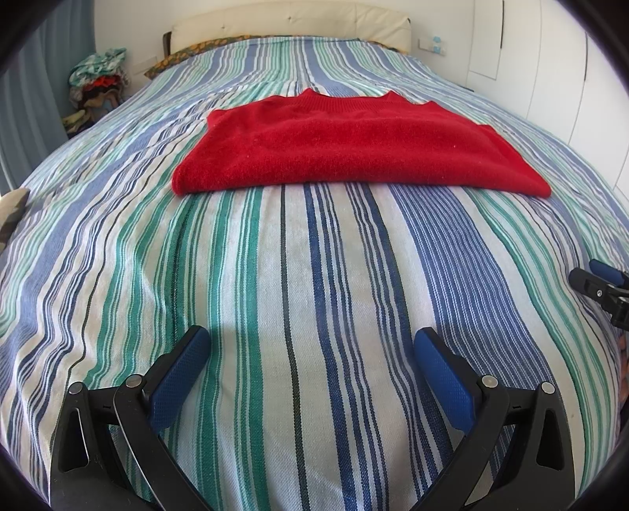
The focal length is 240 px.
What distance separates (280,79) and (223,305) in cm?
83.9

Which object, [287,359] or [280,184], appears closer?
[287,359]

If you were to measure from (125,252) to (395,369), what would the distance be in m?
0.153

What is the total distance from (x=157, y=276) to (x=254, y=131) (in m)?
0.143

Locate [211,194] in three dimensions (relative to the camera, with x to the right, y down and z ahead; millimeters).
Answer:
(-65, -43, 146)

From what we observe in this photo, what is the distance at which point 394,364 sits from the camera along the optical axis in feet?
0.275

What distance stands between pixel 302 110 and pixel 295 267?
234 millimetres

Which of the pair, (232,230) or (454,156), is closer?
(232,230)

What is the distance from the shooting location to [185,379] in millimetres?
72

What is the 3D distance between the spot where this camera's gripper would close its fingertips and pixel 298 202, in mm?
69

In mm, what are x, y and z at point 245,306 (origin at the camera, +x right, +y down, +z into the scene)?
(-27, 19, 97)

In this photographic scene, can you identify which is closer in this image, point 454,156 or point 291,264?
point 291,264

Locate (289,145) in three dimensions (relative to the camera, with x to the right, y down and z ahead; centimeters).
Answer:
(-1.5, -8.3, 16.2)

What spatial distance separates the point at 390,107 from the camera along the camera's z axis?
10.61 inches

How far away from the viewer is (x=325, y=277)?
10.7cm

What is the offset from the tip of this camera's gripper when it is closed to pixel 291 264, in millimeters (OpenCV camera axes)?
(-9, -33, -20)

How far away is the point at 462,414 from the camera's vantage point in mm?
53

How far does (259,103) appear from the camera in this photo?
0.784ft

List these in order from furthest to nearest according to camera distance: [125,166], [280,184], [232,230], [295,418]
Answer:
[125,166]
[280,184]
[232,230]
[295,418]

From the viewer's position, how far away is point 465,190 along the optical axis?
157 mm

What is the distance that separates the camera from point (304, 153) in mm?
153

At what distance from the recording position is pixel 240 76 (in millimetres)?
747

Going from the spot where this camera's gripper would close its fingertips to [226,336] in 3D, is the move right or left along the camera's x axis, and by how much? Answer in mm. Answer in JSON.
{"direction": "left", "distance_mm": 33}

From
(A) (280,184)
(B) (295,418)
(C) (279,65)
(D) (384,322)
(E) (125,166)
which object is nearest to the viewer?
(B) (295,418)

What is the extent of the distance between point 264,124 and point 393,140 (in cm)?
11.9

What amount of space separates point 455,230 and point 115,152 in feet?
1.437

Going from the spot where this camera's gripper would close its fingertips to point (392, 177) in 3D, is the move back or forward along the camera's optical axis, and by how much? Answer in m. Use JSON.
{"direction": "forward", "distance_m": 0.024}
